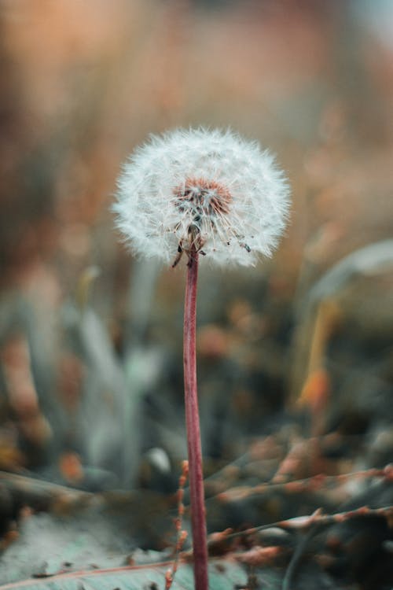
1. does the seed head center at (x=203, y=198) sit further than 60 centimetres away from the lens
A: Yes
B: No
B
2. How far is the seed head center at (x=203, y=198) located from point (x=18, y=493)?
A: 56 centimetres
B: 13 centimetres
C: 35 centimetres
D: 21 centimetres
B
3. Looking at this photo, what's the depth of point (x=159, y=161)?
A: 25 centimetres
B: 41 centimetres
A
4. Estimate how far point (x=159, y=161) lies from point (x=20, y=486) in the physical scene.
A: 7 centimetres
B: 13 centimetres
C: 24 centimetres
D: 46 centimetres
B
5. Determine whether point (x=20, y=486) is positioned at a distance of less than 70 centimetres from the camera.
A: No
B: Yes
B
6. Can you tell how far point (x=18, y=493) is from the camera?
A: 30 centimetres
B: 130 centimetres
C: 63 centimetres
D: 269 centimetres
A
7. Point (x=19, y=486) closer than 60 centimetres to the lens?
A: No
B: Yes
B
